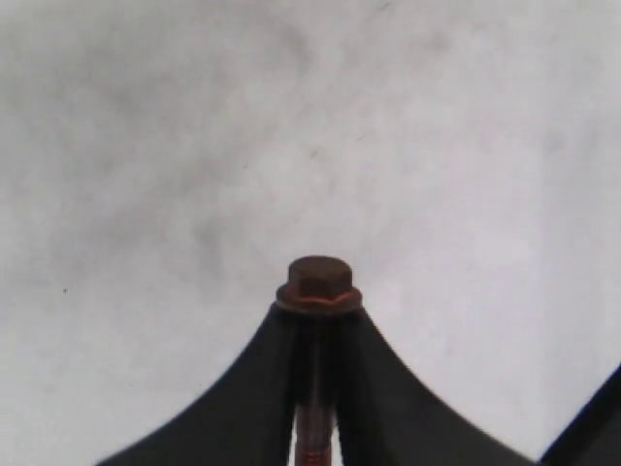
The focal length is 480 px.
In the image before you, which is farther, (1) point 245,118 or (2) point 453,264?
(2) point 453,264

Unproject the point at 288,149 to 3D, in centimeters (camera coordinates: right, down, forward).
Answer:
(-0.9, -2.5, 18.6)

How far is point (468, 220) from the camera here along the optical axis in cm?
22.6

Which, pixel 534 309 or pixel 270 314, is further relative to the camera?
pixel 534 309

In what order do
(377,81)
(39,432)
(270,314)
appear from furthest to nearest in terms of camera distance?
(377,81), (39,432), (270,314)

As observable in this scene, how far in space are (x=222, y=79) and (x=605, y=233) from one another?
0.223m

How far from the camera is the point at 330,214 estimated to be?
0.196 metres

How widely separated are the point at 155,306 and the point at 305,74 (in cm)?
10.3

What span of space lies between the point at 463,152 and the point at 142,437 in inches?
6.94

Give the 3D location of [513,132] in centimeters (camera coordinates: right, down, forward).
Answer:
(9.8, -3.9, 23.3)

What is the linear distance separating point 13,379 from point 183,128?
3.87 inches

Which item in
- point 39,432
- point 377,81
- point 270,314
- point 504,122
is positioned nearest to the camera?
point 270,314

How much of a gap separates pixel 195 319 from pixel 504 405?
16.5cm

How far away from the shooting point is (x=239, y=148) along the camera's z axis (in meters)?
0.178

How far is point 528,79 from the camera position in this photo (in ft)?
0.767

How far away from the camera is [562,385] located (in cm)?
26.0

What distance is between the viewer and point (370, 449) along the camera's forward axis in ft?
0.223

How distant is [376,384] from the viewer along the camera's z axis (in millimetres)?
81

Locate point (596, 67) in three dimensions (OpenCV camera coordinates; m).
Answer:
(0.149, -0.076, 0.253)

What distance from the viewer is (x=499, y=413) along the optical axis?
24.2 cm

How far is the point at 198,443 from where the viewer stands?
0.062 m

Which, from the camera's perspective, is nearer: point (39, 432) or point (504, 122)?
point (39, 432)

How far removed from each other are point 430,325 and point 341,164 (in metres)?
0.088
